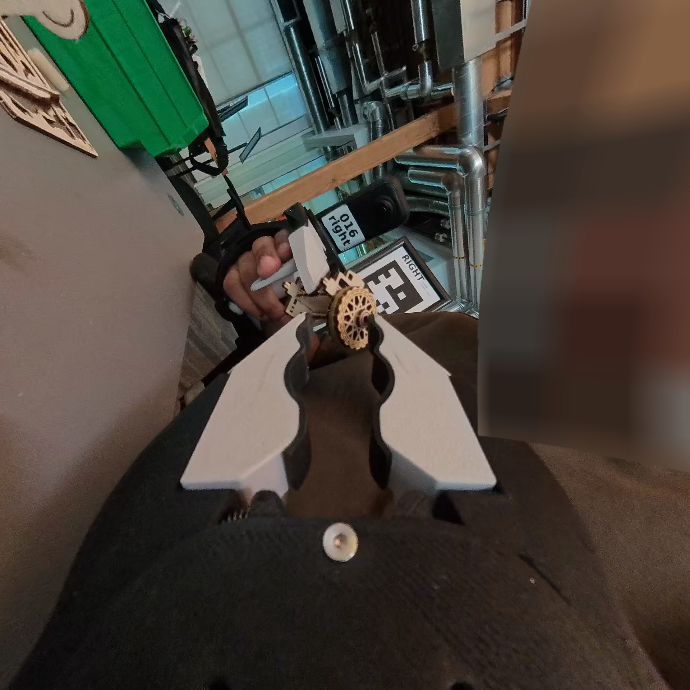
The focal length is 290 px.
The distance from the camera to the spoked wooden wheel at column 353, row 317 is 6.0 in.
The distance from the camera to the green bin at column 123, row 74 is 11.2 in.
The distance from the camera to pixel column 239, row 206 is 71.7 in.
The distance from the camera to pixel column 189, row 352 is 63.0 in.
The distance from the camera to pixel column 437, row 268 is 130.4 in.
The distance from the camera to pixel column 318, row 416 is 10.7 in.
